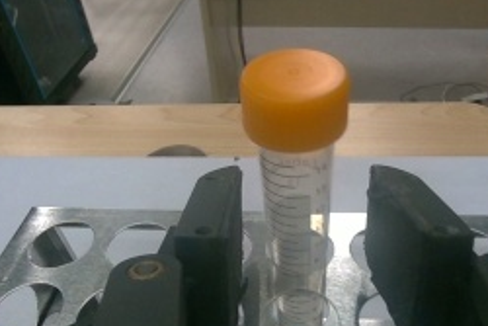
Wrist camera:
Prompt: Width across the orange cap at (293,79), please. In centimeters, please. Answer in a sentence.
Response: I'd say 2.0 cm.

